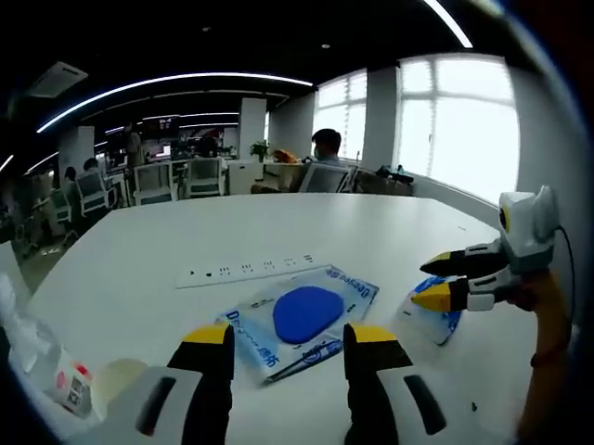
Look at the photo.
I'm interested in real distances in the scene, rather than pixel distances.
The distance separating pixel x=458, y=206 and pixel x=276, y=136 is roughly 224.7 inches.
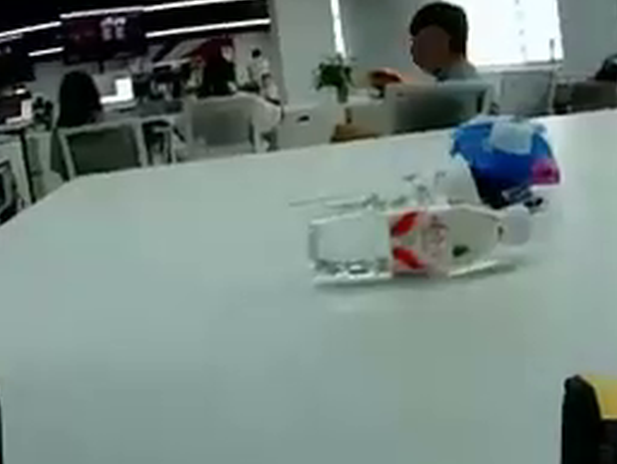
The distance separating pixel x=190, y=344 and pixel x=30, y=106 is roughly 178.4 inches.
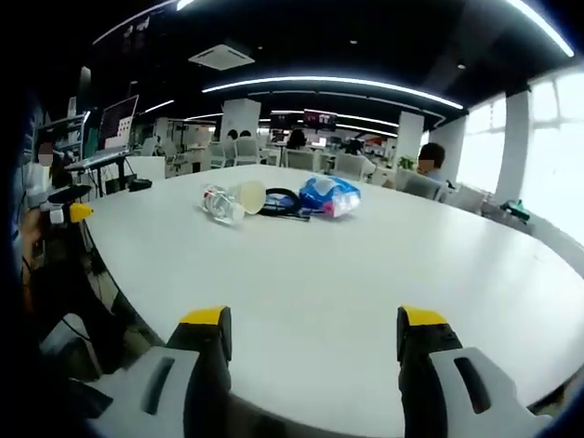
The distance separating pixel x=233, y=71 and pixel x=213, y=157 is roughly 87.3 inches.
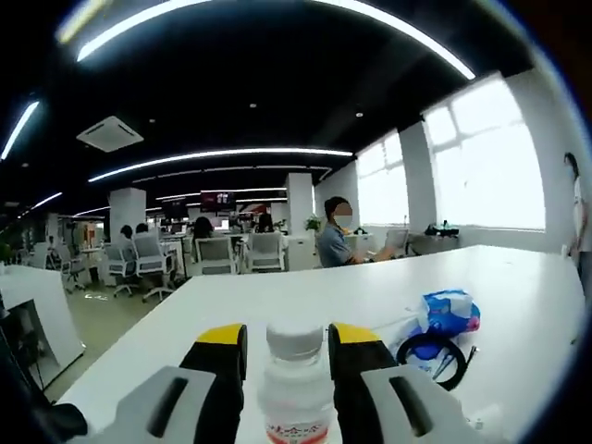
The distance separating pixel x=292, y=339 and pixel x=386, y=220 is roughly 179.1 inches.
